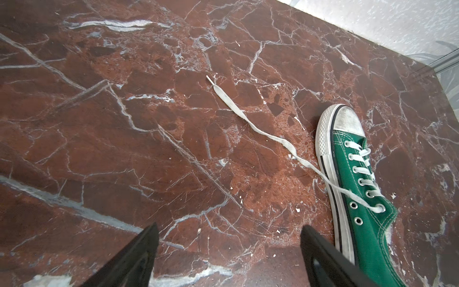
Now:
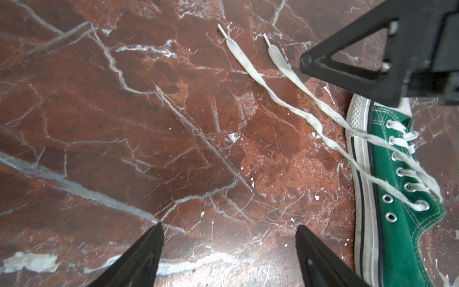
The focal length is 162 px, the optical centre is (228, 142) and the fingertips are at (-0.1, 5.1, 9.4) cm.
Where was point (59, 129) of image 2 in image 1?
[79, 164]
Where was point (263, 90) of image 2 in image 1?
[245, 123]
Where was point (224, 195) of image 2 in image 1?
[217, 213]
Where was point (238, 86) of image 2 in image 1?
[224, 121]
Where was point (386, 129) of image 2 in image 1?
[345, 148]
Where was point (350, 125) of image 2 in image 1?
[318, 146]
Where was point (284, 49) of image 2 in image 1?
[259, 90]
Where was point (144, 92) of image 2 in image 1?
[148, 130]
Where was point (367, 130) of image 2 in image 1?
[331, 149]
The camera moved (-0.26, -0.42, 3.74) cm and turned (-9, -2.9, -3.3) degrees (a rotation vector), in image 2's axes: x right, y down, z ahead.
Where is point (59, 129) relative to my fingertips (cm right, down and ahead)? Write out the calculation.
Same point in image 1: (79, 164)
Lens distortion: small
Without the rotation = (79, 164) rotated by (9, 2.9, 3.3) degrees = (94, 130)
Disparity in x = 94 - 59 = 35 px
Pixels from centre = 94 - 228 = -134 px
Depth = (focal length * move right - pixels from centre * move ahead) / disparity = (162 * (-0.26) - (-134) * 3.74) / 35 = (-42.12 - (-501.16)) / 35 = 459.04 / 35 = 13.1 cm
Right of the camera = (x - centre x) * depth / focal length = (59 - 228) * 13.1 / 162 = -13.7 cm
Down from the camera = (y - centre y) * depth / focal length = (129 - 142) * 13.1 / 162 = -1.1 cm
From the fingertips = (right, down, depth) - fingertips = (-13.7, -1.1, 13.1) - (-0.1, 5.1, 9.4) = (-13.6, -6.2, 3.7) cm
Would the fingertips close on that exact spot? no
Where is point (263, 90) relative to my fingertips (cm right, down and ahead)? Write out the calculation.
Same point in image 1: (245, 123)
Lens distortion: small
Without the rotation = (245, 123) rotated by (9, 2.9, 3.3) degrees = (256, 98)
Disparity in y = 98 - 90 = 8 px, too small to triangulate
Estimated depth: about 19.6 cm
Right of the camera: about 4.2 cm
Down from the camera: about -5.9 cm
From the fingertips = (right, down, depth) - fingertips = (4.2, -5.9, 19.6) - (-0.1, 5.1, 9.4) = (4.3, -11.0, 10.2) cm
Would the fingertips close on that exact spot? no
